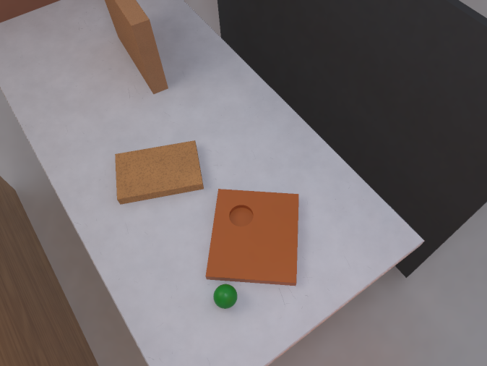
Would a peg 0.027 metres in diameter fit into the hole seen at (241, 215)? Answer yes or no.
yes
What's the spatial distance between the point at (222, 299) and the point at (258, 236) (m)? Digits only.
0.143
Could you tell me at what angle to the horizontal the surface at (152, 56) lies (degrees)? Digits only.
90
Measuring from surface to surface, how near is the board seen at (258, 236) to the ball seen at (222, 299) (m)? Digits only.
0.013
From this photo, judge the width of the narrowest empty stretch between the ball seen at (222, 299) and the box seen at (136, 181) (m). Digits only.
0.220
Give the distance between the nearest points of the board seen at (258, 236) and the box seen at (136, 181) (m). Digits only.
0.034
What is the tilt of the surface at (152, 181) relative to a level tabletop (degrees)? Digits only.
0
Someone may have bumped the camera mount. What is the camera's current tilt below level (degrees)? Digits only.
58
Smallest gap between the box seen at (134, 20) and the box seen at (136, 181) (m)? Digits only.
0.180
